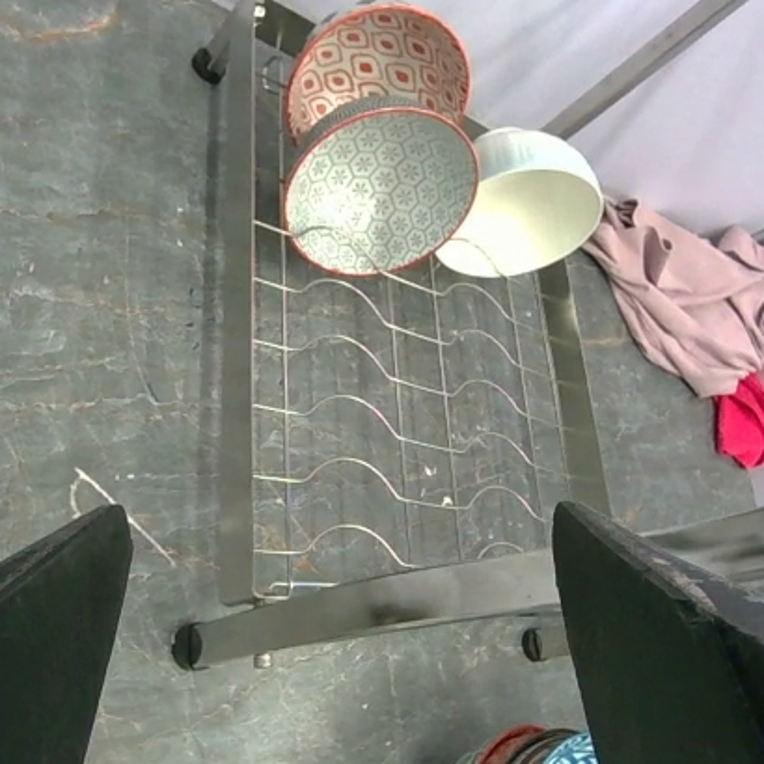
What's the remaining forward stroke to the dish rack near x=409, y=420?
24.6 cm
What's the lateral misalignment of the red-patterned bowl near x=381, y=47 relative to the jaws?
2.7 cm right
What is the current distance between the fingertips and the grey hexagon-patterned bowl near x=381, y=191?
36.3 cm
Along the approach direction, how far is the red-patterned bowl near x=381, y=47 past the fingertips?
40.7 cm
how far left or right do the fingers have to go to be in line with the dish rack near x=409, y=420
4.7 cm right
